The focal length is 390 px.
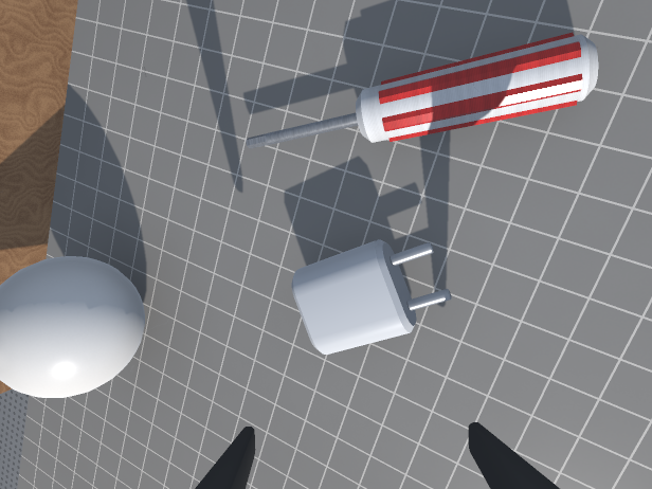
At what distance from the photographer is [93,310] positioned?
17.4cm

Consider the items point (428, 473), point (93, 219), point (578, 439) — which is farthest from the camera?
point (93, 219)

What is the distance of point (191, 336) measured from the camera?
0.699 feet

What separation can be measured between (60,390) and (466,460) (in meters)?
0.179

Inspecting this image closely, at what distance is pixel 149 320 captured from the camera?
0.728 ft

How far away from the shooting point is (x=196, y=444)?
8.72 inches

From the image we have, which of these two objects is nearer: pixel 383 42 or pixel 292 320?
pixel 383 42

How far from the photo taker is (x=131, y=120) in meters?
0.208

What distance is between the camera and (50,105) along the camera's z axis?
528mm

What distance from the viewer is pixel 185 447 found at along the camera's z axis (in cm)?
22.5

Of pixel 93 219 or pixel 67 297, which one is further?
pixel 93 219

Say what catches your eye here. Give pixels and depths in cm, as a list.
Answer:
- plug (359, 296): 15.1 cm
- screwdriver (466, 93): 13.2 cm
- ball (62, 327): 16.6 cm

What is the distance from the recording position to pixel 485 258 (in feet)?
0.512

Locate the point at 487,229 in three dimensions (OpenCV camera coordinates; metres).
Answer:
(0.063, -0.006, 0.155)

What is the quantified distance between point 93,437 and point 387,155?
252mm

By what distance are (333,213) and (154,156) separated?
0.104m

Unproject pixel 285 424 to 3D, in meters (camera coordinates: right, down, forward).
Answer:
(-0.021, 0.091, 0.199)

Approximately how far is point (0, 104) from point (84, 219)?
1.265 ft
